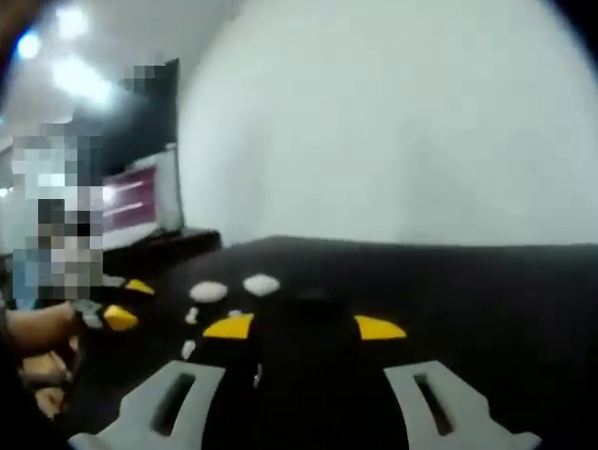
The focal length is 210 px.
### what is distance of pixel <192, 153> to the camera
Around 158.4cm.

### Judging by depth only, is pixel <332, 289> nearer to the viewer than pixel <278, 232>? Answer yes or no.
Yes.

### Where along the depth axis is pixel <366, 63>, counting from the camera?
Around 43.2cm.

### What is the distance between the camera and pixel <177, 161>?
Around 210.0cm.

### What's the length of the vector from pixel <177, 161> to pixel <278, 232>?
Around 200.0cm.

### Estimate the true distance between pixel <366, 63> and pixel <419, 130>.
Around 25.6cm.

